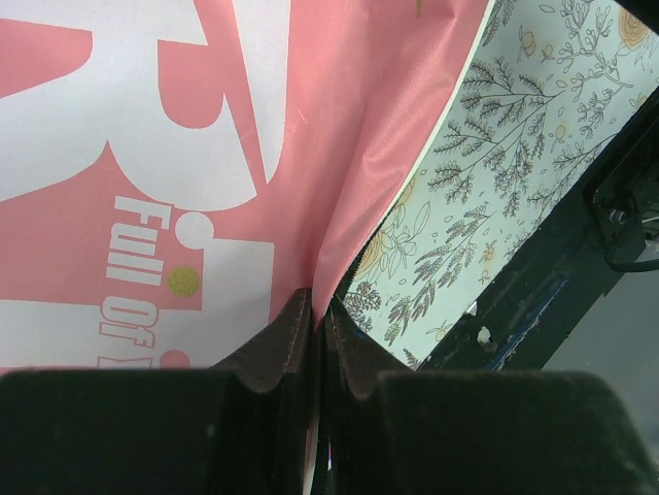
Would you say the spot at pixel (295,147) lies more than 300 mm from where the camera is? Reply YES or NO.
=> NO.
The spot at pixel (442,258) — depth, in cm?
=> 25.4
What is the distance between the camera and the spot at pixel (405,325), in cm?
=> 25.6
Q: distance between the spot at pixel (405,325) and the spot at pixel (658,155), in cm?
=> 25.8
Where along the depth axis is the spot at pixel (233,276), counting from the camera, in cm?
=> 14.5
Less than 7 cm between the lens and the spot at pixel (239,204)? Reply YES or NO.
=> NO.
